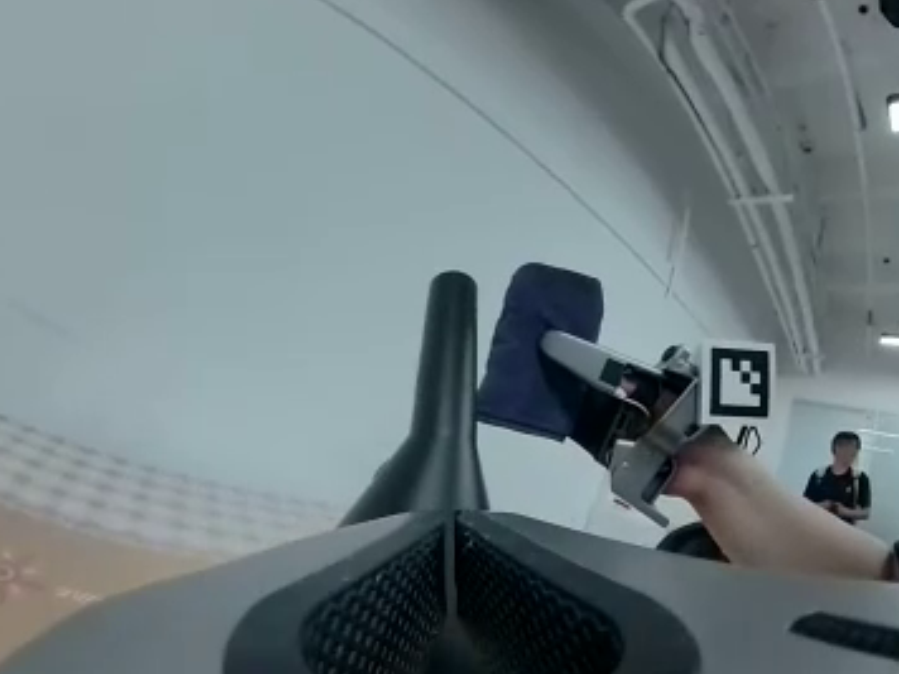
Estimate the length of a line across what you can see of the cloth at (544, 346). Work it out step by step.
Physical size ~ 14.4 cm
Endpoints: (522, 430), (564, 271)
Size in the image = sqrt((564 - 522)**2 + (430 - 271)**2) = 164 px
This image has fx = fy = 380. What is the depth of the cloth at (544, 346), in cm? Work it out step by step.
Distance = focal length * physical size / size in the image = 380 * 14.4 / 164 = 33.4 cm
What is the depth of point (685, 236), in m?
2.17
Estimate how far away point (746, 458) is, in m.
0.25
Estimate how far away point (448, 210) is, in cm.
126.1
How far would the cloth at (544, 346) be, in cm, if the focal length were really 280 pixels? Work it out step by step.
Distance = focal length * physical size / size in the image = 280 * 14.4 / 164 = 24.6 cm
